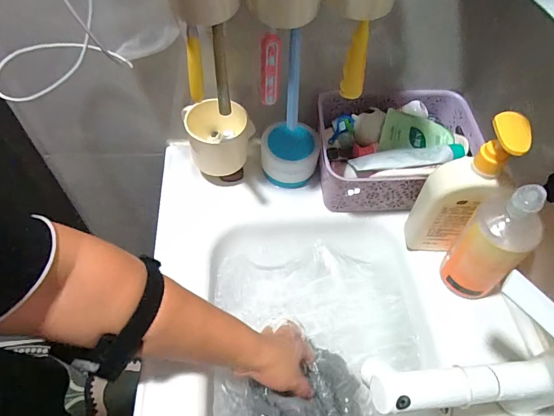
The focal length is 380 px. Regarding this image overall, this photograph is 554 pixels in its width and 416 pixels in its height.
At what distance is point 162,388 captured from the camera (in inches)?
16.78

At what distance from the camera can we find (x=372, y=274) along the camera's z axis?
61.4 centimetres

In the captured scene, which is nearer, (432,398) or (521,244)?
(432,398)

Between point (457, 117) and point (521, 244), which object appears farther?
point (457, 117)

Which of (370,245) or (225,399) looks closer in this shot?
(225,399)

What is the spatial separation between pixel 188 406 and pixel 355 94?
1.273ft

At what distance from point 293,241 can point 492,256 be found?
276 millimetres

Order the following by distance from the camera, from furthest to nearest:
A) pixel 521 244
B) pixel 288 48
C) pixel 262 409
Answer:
pixel 262 409 → pixel 521 244 → pixel 288 48

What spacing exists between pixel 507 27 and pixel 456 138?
16.3 centimetres

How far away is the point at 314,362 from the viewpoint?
51.0 cm

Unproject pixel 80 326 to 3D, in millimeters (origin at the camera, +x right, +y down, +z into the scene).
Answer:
(-154, 92, 306)

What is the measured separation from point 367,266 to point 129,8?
1.608 ft

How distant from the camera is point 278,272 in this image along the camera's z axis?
59.4cm

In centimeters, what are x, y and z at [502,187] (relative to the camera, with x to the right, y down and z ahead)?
(24.7, -2.3, 40.7)

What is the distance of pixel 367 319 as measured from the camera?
582mm

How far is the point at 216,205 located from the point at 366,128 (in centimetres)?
25.5

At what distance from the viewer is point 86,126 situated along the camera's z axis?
1.922 ft

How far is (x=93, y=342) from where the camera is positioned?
325 mm

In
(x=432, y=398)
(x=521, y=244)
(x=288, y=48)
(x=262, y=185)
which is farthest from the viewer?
(x=262, y=185)

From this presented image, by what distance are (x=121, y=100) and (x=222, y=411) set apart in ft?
1.408

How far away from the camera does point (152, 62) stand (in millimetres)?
468

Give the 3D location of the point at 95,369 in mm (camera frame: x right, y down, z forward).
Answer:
(-172, 152, 373)

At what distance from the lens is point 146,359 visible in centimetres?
37.9
